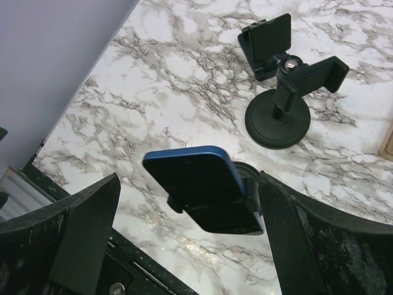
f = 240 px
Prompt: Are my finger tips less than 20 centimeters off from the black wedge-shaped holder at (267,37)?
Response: No.

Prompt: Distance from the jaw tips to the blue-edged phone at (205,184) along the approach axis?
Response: 23 millimeters.

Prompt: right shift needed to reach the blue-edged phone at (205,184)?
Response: Yes.

